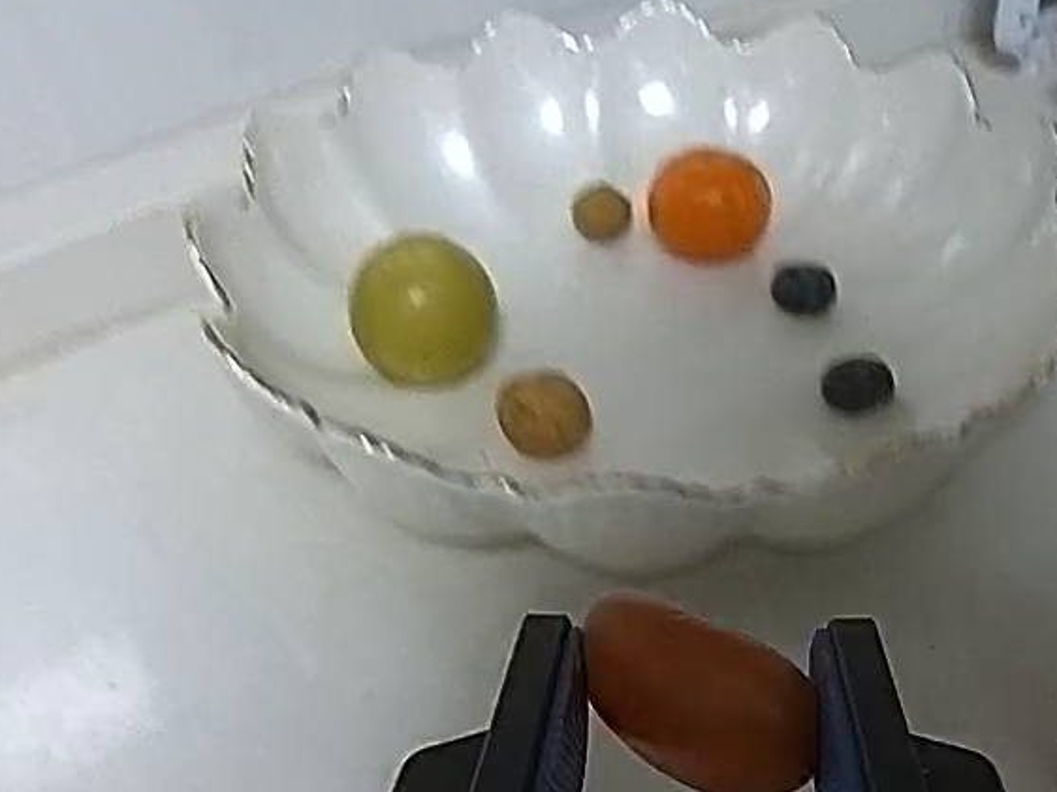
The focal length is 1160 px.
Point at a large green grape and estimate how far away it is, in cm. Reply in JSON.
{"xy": [422, 305], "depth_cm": 34.5}
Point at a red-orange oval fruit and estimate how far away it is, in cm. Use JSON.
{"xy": [704, 704], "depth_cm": 11.2}
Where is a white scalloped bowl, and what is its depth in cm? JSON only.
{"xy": [922, 177], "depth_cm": 41.4}
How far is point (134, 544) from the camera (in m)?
0.318
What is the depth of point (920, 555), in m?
0.321
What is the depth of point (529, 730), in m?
0.099
